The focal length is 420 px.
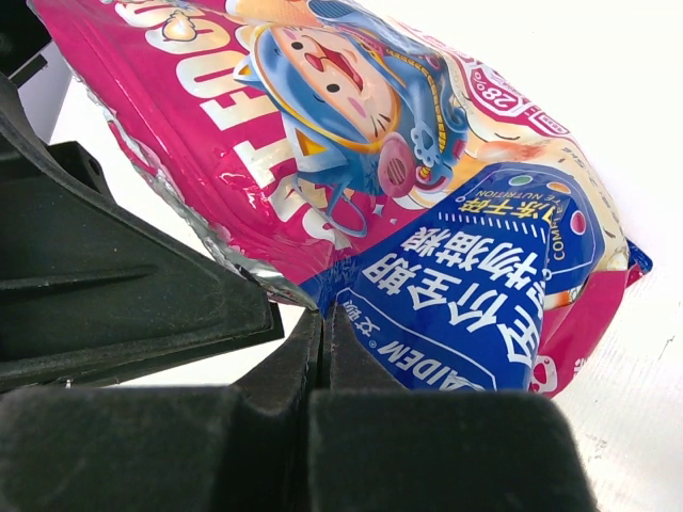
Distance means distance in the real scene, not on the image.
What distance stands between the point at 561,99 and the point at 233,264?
1.122ft

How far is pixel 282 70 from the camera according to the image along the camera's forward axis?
16.3 cm

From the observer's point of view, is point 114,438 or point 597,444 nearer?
point 114,438

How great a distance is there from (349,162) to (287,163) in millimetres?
36

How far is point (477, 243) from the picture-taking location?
0.21 meters

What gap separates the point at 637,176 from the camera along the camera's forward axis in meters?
0.33

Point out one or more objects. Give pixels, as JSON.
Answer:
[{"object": "bag", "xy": [406, 160]}]

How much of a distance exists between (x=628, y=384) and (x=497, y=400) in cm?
37.1

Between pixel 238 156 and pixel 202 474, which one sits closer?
pixel 202 474

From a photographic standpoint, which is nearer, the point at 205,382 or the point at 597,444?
the point at 597,444

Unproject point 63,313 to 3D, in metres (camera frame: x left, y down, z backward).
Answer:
(0.073, 0.014, -0.107)

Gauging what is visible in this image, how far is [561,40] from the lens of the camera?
0.36 meters

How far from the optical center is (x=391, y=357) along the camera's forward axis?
0.16 metres

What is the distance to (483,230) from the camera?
0.698ft

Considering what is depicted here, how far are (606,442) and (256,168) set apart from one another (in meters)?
0.35

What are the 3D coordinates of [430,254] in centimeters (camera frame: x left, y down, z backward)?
(-4.1, -0.2, -20.1)

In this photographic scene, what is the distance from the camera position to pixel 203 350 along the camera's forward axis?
111 millimetres

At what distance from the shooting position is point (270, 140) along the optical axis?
0.15 m
